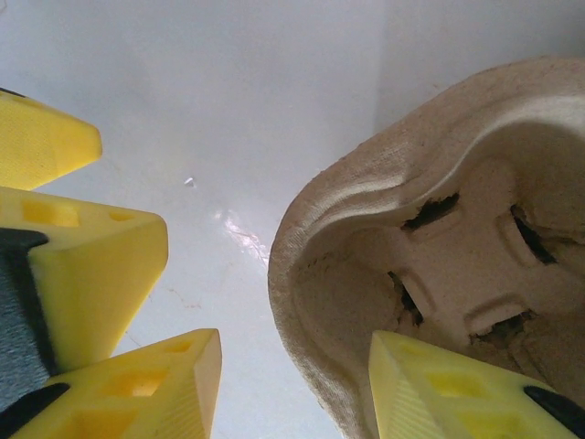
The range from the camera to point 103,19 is 19.4 cm.
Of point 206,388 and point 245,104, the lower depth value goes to point 206,388.
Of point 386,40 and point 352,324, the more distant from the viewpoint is point 386,40.
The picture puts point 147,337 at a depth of 22.6 cm.
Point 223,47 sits 17.8 cm from the camera.
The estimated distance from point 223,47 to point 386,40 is 7.9 cm.
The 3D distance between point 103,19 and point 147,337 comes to 18.7 cm.
